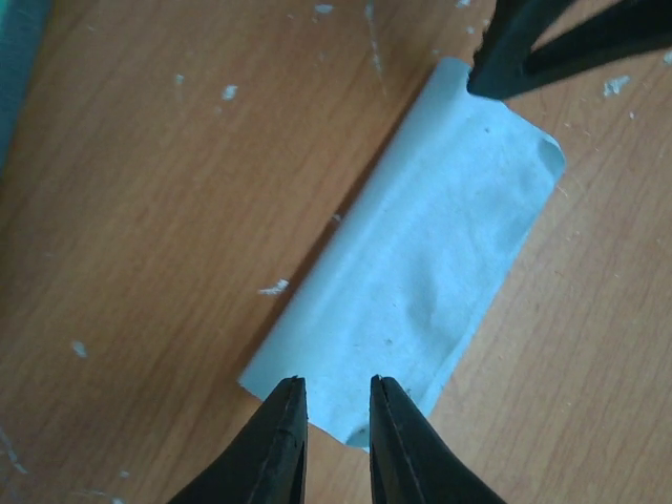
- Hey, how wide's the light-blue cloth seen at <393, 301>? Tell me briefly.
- Approximately 6 centimeters.
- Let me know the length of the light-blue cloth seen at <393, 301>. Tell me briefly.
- 14 centimeters.
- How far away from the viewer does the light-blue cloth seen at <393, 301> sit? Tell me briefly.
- The camera is 15 centimeters from the light-blue cloth seen at <393, 301>.
